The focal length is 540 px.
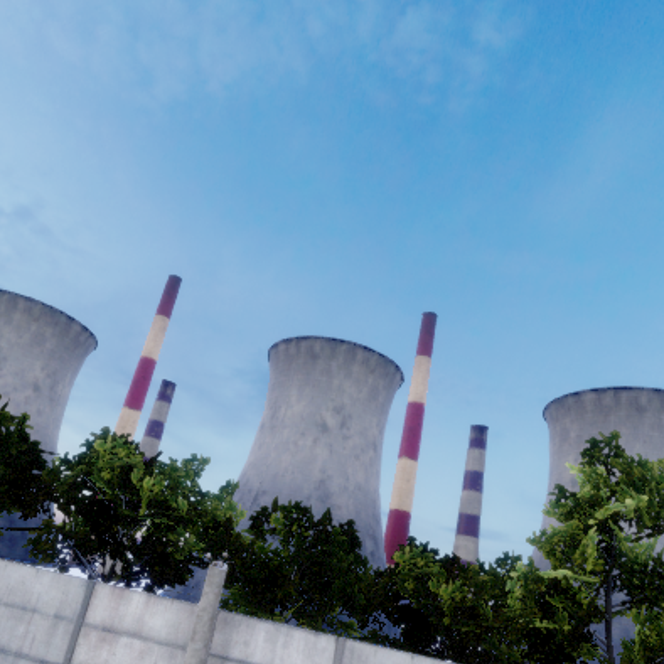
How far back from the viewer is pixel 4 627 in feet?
36.3

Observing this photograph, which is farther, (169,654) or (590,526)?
(590,526)

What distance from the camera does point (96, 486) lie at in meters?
17.7

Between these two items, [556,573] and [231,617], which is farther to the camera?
[556,573]

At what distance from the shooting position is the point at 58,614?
11178mm

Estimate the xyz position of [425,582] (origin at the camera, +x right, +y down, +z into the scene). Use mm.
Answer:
(2519, 6911, 13822)

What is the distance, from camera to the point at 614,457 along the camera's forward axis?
1579cm

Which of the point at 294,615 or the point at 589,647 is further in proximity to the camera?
the point at 294,615

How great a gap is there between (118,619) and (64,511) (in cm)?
871

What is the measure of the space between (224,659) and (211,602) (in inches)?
63.1

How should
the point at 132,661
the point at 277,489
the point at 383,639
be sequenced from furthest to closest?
the point at 277,489
the point at 383,639
the point at 132,661

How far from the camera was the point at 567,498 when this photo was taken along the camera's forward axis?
15300 millimetres

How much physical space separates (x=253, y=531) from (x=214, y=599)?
705 cm

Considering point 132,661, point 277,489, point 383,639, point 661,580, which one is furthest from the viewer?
point 277,489

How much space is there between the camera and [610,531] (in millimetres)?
13953

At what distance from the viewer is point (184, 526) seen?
16.6m

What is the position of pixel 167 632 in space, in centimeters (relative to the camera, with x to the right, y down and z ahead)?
(-368, 680, 1094)

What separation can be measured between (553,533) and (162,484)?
12.0 m

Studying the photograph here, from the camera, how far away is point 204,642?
9901 millimetres

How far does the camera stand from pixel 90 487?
18.0m

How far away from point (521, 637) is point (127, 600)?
1008 centimetres

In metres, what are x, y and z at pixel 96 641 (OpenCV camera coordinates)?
(-5.29, 7.02, 10.88)

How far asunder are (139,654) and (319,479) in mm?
68372
